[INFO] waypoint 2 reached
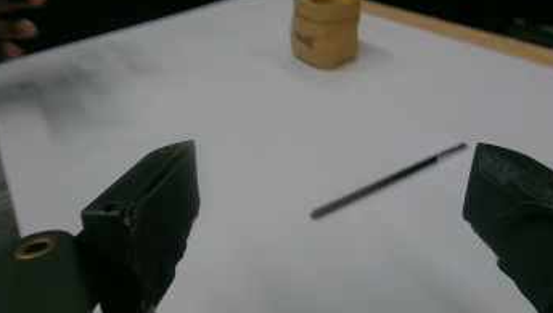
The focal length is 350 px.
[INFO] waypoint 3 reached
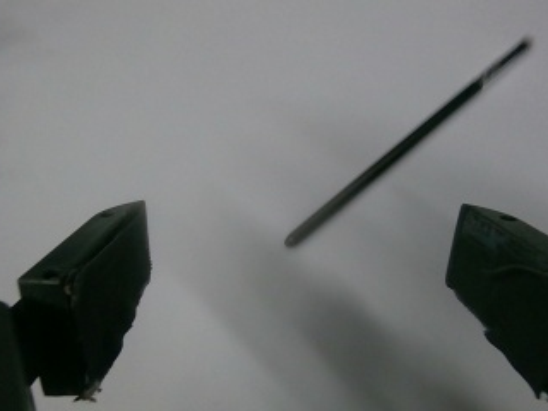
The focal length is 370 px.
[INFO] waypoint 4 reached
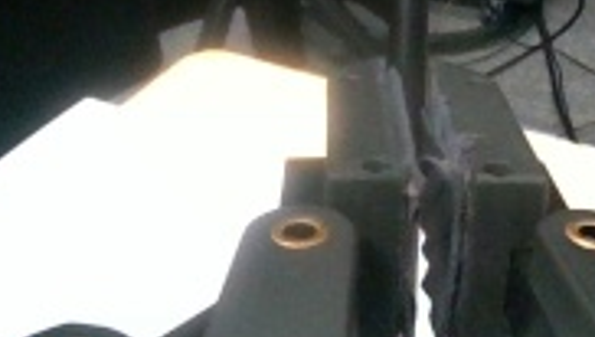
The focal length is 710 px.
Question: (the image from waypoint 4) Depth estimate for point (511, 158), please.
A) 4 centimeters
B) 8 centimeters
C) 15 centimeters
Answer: B)

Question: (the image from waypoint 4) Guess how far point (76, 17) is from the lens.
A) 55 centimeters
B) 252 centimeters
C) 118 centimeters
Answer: C)

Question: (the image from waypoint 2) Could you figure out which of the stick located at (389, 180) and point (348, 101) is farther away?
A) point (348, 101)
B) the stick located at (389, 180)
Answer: A)

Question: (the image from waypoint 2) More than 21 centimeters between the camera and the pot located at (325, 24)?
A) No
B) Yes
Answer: B)

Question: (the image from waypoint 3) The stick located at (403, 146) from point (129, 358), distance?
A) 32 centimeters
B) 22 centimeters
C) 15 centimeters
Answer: C)

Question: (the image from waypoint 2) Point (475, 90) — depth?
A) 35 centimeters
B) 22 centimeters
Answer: A)

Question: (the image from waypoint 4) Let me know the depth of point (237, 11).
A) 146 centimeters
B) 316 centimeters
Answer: A)

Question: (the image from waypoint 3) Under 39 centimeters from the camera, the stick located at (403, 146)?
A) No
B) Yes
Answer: B)

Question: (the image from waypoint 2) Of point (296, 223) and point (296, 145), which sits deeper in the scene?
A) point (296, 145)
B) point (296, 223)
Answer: A)

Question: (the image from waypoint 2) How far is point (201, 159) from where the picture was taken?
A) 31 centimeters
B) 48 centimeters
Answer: A)

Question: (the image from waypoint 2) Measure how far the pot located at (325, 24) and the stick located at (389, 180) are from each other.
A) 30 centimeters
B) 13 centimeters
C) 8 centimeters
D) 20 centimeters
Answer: D)

